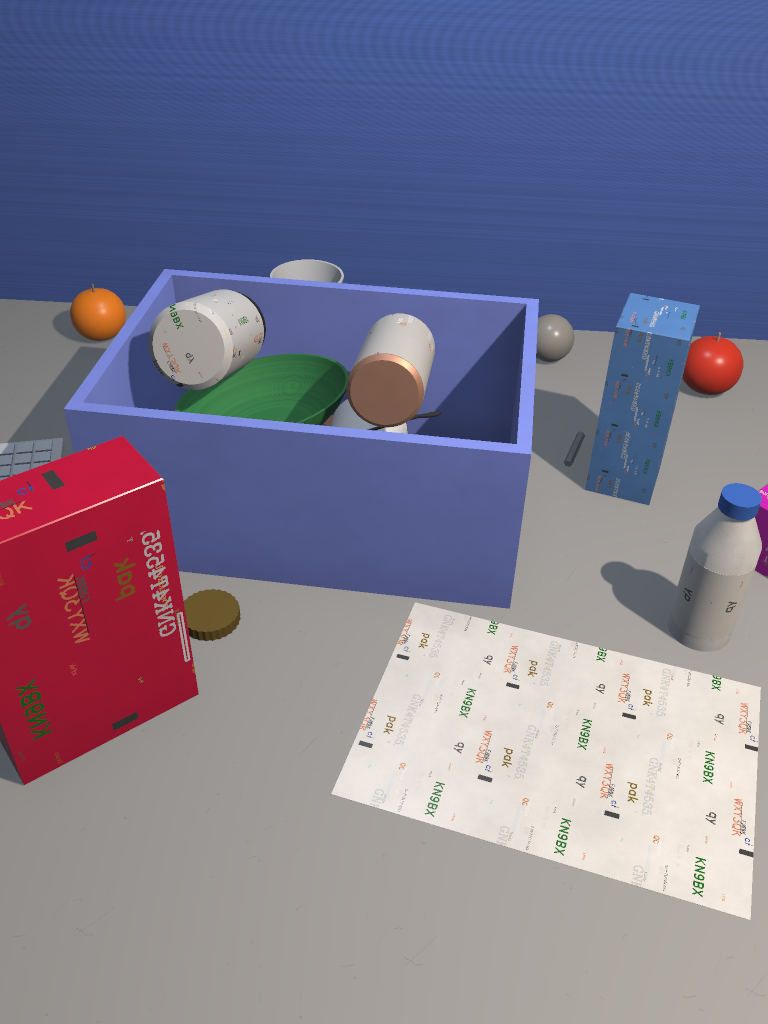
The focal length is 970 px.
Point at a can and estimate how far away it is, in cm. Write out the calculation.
Position in the image: (391, 371)
Opposite edges: (356, 358), (427, 382)
Apparent size = sqrt((427 - 356)**2 + (382 - 358)**2) = 75 px
Actual size ~ 6.3 cm
Distance from the camera = focal length * actual size / apparent size = 970 * 6.3 / 75 = 81.5 cm
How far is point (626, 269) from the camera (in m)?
1.486
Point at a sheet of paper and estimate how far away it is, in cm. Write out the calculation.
Position in the image: (566, 755)
Opposite edges: (377, 690), (755, 803)
Apparent size = sqrt((755 - 377)**2 + (803 - 690)**2) = 395 px
Actual size ~ 29.6 cm
Distance from the camera = focal length * actual size / apparent size = 970 * 29.6 / 395 = 72.7 cm
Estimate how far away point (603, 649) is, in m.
0.827
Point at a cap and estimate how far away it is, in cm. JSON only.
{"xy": [211, 614], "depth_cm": 83.6}
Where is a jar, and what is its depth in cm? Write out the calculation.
Position in the image: (206, 338)
Opposite edges: (193, 297), (222, 379)
Apparent size = sqrt((222 - 193)**2 + (379 - 297)**2) = 87 px
Actual size ~ 7.4 cm
Distance from the camera = focal length * actual size / apparent size = 970 * 7.4 / 87 = 82.5 cm
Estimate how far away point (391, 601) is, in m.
0.868
